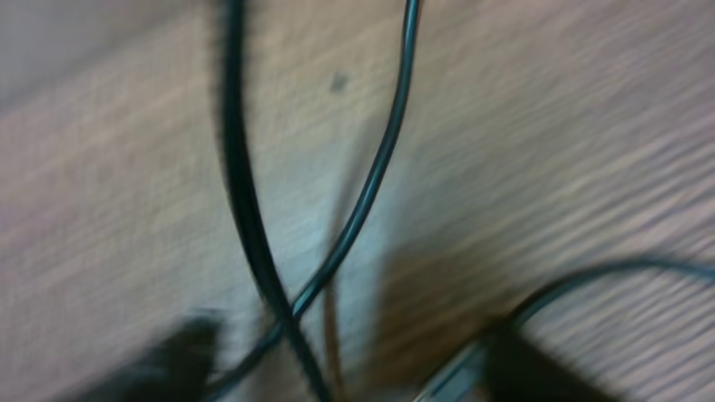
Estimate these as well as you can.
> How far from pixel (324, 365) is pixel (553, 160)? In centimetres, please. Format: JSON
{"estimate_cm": 11}
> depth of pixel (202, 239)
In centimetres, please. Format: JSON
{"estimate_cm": 13}
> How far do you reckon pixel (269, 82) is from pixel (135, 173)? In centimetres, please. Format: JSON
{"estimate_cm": 6}
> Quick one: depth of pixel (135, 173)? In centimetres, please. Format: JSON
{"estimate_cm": 14}
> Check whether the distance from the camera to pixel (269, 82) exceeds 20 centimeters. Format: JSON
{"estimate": false}
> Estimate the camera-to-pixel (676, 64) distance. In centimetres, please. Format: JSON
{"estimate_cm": 13}
